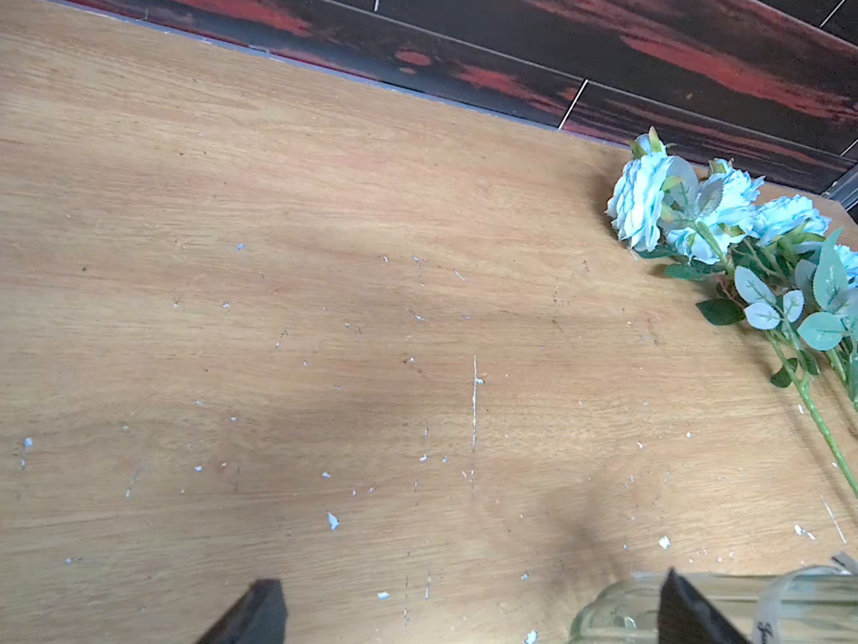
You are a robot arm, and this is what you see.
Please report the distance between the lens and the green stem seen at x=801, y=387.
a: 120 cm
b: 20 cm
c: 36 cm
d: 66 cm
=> c
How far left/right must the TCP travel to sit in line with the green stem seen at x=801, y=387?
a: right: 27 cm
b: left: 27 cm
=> a
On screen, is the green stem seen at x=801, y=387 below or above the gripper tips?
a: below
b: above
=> b
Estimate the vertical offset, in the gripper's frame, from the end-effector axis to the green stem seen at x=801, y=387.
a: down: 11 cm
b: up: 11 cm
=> a
